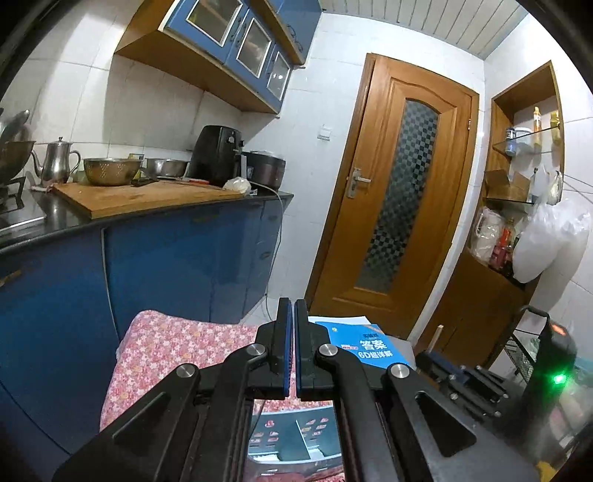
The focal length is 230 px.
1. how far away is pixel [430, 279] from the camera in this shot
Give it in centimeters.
about 136.6 cm
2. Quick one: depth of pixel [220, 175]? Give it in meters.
about 0.982 m
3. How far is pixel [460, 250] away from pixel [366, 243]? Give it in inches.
about 25.8 in
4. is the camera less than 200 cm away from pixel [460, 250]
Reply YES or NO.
YES
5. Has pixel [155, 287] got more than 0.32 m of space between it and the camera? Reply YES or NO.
YES
